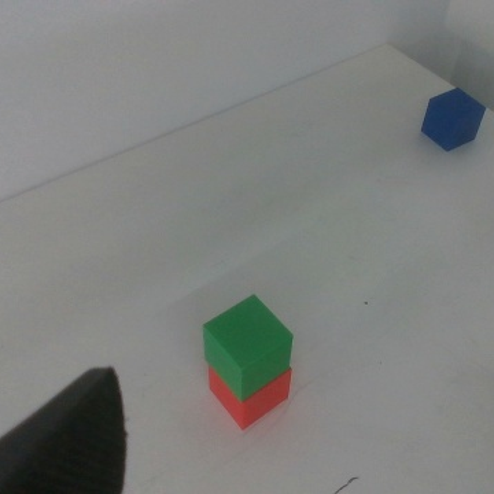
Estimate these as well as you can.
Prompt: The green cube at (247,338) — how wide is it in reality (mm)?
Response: 64 millimetres

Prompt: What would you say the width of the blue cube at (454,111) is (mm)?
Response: 75 millimetres

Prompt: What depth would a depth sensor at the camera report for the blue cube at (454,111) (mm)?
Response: 796 millimetres

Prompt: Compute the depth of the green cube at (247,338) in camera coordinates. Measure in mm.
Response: 470 millimetres

